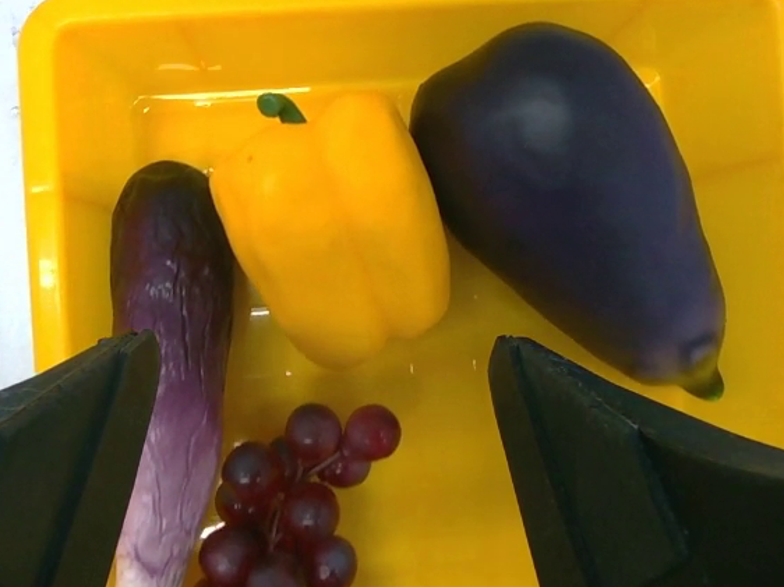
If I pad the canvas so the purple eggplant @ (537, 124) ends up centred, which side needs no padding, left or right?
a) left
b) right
a) left
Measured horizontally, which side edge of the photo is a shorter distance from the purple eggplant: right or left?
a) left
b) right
b) right
